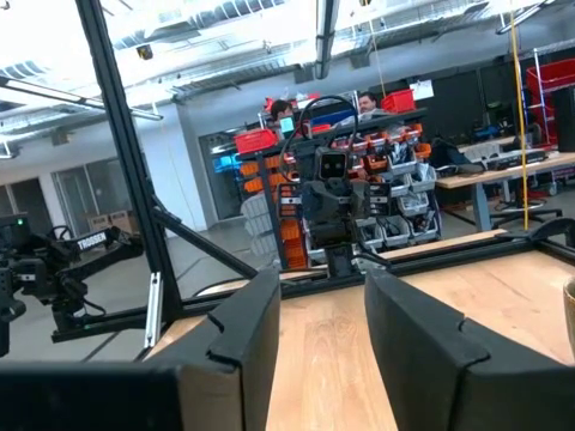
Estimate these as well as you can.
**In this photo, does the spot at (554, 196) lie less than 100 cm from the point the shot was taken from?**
nope

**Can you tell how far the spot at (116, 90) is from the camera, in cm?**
Depth: 72.7 cm.

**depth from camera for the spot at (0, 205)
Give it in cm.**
It's roughly 487.0 cm from the lens.

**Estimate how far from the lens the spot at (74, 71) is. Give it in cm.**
That's 398.4 cm.

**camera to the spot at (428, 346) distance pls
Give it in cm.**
Somewhere near 7.0 cm.

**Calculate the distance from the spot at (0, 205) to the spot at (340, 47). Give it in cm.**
468.8 cm or so.

